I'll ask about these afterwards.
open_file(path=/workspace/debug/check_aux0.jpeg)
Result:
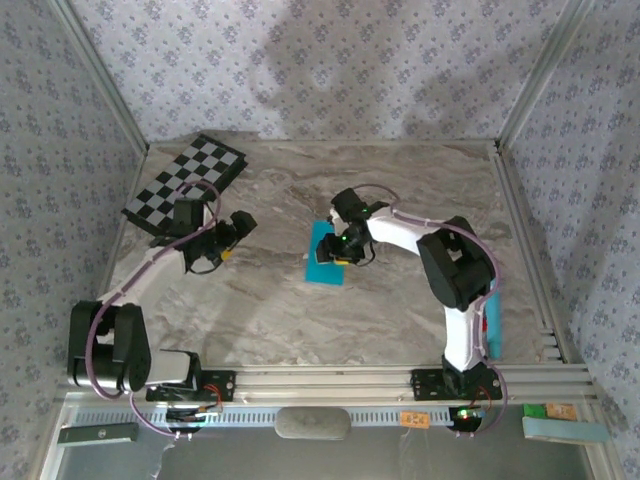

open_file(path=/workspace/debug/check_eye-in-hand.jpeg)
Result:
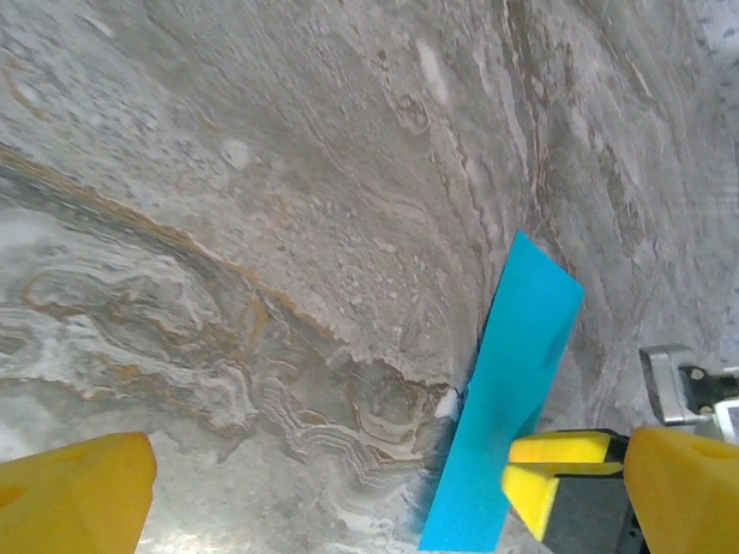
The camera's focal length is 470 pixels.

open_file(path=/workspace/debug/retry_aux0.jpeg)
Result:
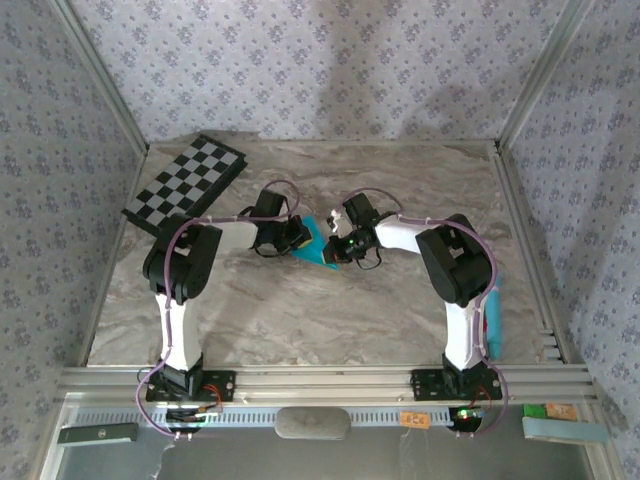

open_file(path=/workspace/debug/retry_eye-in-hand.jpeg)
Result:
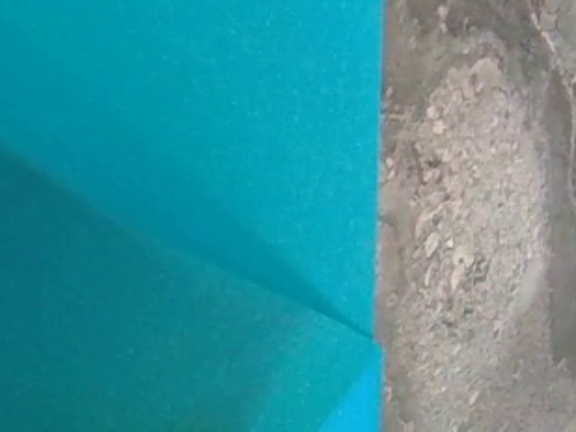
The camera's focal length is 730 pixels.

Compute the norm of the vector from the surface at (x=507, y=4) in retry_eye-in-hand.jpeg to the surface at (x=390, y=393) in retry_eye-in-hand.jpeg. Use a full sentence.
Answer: The estimated distance from the surface at (x=390, y=393) in retry_eye-in-hand.jpeg to the surface at (x=507, y=4) in retry_eye-in-hand.jpeg is 0.065 meters.
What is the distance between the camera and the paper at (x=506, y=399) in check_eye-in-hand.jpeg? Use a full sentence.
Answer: The paper at (x=506, y=399) in check_eye-in-hand.jpeg is at a depth of 0.305 meters.
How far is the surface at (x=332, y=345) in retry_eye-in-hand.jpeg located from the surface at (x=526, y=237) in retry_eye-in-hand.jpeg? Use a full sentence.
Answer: The surface at (x=332, y=345) in retry_eye-in-hand.jpeg and the surface at (x=526, y=237) in retry_eye-in-hand.jpeg are 0.064 meters apart.
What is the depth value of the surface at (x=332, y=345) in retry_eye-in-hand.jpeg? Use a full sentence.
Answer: The distance between the lens and the surface at (x=332, y=345) in retry_eye-in-hand.jpeg is 0.101 meters.
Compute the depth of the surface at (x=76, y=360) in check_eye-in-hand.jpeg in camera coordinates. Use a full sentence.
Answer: Measured from the camera, the surface at (x=76, y=360) in check_eye-in-hand.jpeg is 0.146 meters away.
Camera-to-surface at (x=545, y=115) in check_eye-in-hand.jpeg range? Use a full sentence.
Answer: The surface at (x=545, y=115) in check_eye-in-hand.jpeg sits 0.301 meters from the camera.
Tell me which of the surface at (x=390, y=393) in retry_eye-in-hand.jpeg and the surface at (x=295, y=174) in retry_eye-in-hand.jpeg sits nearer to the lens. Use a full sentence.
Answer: Depth-wise, of the surface at (x=390, y=393) in retry_eye-in-hand.jpeg and the surface at (x=295, y=174) in retry_eye-in-hand.jpeg, the nearer is the surface at (x=295, y=174) in retry_eye-in-hand.jpeg.
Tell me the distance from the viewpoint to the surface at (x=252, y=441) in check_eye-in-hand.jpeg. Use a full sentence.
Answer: The camera is separated from the surface at (x=252, y=441) in check_eye-in-hand.jpeg by 0.189 meters.
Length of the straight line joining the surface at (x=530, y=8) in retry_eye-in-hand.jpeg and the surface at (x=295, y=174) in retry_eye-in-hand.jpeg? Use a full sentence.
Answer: Taking depth into account, the surface at (x=530, y=8) in retry_eye-in-hand.jpeg and the surface at (x=295, y=174) in retry_eye-in-hand.jpeg are 0.062 meters apart.
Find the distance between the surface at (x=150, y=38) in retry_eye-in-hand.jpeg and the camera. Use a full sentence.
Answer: Along the camera's viewing axis, the surface at (x=150, y=38) in retry_eye-in-hand.jpeg is 0.066 meters out.
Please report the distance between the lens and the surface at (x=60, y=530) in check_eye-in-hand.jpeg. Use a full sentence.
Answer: The z-distance from the camera to the surface at (x=60, y=530) in check_eye-in-hand.jpeg is 0.069 meters.
